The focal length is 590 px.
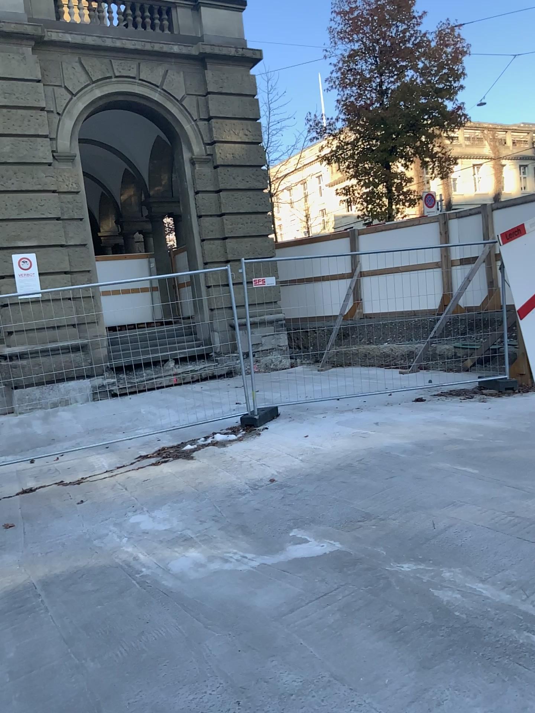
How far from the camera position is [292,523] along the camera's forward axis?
393 centimetres

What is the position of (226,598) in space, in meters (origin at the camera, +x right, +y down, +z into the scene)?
(-0.21, 1.30, 3.07)

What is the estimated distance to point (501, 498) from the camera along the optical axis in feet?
12.5

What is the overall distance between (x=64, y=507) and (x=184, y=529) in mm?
1312

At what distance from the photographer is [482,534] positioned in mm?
3354

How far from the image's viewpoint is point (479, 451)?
4730 millimetres

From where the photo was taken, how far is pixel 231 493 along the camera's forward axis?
468 cm

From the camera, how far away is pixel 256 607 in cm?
294

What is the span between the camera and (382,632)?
2.58m

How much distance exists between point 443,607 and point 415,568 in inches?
15.4

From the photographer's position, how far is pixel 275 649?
8.39ft

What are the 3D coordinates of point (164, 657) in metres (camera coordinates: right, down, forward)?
(-0.45, 1.36, 2.61)

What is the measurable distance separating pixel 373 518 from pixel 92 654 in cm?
188

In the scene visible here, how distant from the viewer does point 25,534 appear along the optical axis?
4340 millimetres

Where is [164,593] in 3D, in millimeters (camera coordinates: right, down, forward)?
(-555, 1334, 3227)
